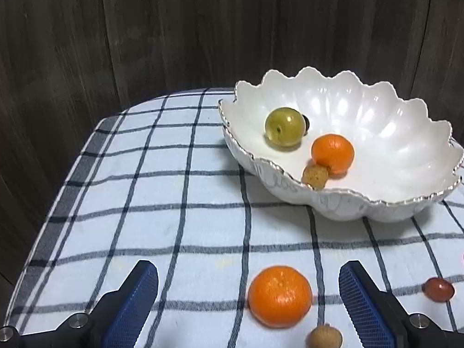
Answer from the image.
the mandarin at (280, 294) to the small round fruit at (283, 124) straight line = 20 cm
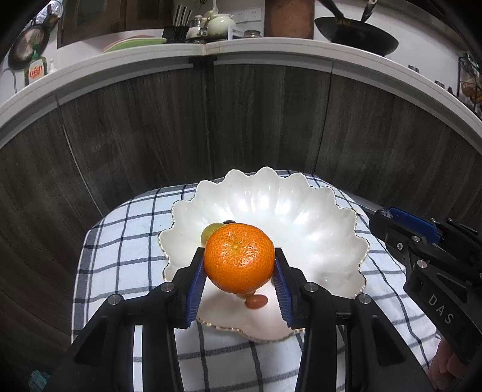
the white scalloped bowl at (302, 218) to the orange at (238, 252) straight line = 25 cm
